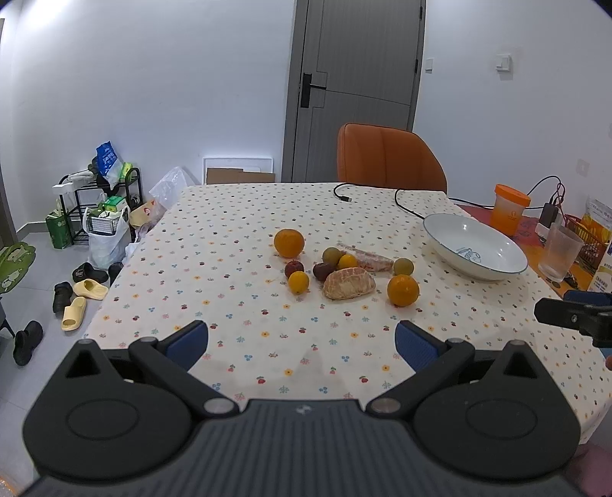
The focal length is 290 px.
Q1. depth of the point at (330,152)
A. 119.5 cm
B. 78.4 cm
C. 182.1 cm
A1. C.

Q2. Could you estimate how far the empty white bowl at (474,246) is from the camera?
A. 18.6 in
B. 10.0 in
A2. A.

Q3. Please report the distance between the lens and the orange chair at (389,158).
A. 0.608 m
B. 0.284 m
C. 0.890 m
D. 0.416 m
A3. C.

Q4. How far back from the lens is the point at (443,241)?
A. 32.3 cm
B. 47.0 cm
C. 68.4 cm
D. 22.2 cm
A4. B.

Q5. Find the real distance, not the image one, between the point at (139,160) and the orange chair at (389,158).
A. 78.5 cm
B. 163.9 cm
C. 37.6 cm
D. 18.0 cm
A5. B.

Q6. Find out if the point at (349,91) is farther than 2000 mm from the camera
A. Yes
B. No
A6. B.

